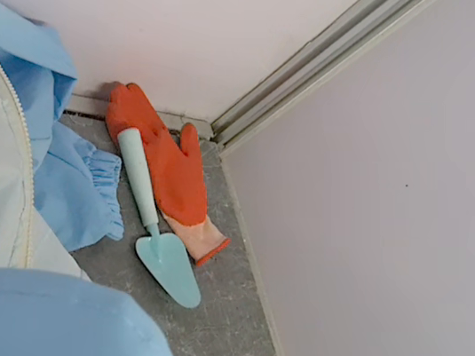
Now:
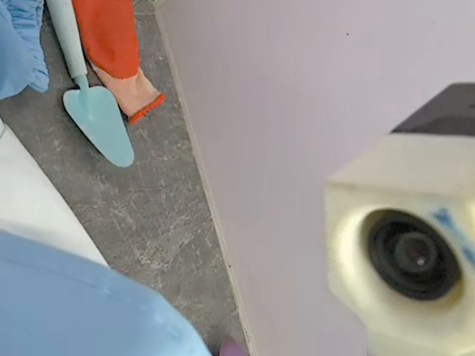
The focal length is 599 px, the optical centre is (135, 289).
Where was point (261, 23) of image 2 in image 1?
[323, 173]
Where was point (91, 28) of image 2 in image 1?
[162, 183]
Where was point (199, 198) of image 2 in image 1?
[266, 336]
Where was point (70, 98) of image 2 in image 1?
[142, 244]
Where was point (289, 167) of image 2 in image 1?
[357, 307]
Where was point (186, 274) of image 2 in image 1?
out of view
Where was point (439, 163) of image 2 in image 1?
moved
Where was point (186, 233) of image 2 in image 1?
out of view
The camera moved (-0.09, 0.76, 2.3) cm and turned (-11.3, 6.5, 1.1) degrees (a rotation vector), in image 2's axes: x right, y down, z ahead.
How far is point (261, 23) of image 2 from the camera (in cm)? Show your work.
In image 1: (323, 173)
Lens distortion: small, but non-square pixels can throw off triangulation
Estimated depth ≈ 69.9 cm
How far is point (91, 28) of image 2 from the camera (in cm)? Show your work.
In image 1: (162, 183)
Lens distortion: small, but non-square pixels can throw off triangulation
Estimated depth ≈ 62.1 cm
